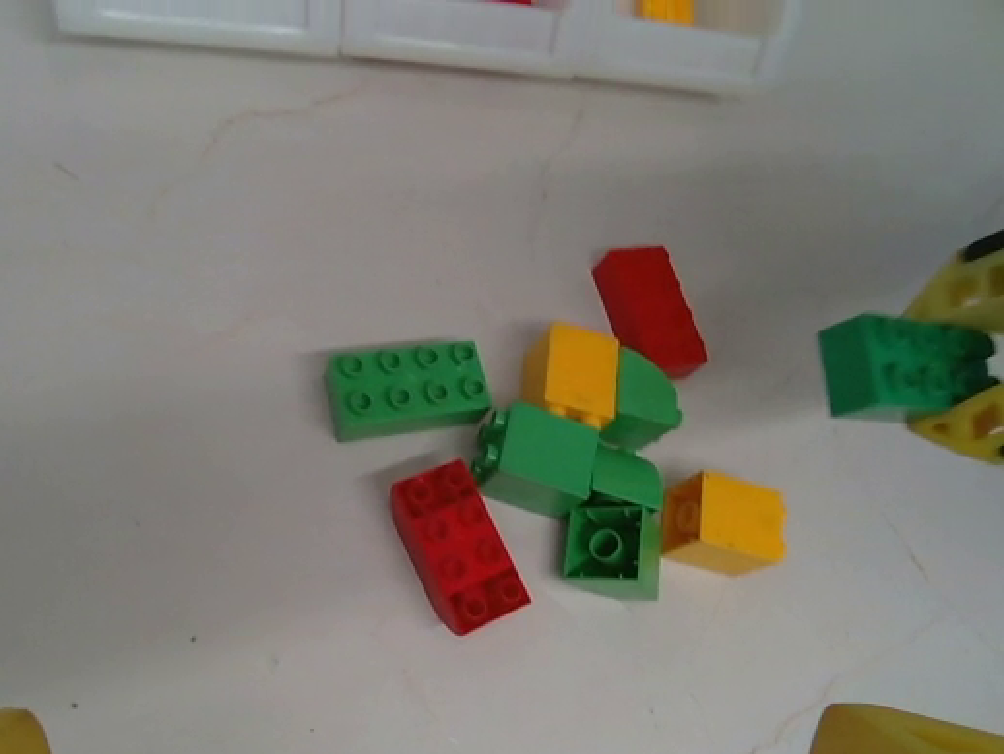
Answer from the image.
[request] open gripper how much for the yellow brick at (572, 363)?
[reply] 4.1 cm.
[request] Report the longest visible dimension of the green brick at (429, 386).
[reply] 6.4 cm.
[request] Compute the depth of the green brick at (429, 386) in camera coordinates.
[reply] 30.7 cm.
